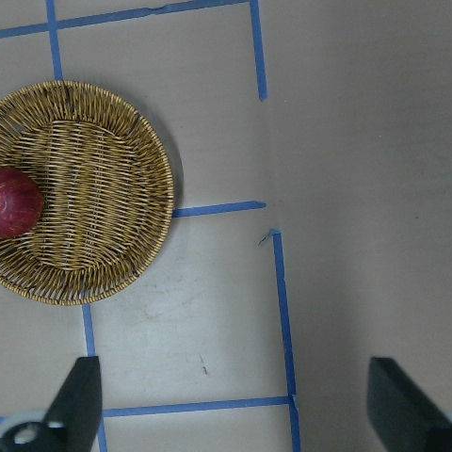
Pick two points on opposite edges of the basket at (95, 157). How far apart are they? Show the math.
Physical size ≈ 25.2 cm
Edge pixels: (64, 81), (64, 304)
Size in the image = 304 − 81 = 223 px
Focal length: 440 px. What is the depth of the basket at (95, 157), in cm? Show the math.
Depth = focal length × physical size / size in the image = 440 × 25.2 / 223 = 49.7 cm
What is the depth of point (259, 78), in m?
0.509
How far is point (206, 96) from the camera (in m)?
0.514
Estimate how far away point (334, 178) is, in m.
0.508
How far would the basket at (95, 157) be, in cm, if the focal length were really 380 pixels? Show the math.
Depth = focal length × physical size / size in the image = 380 × 25.2 / 223 = 42.9 cm
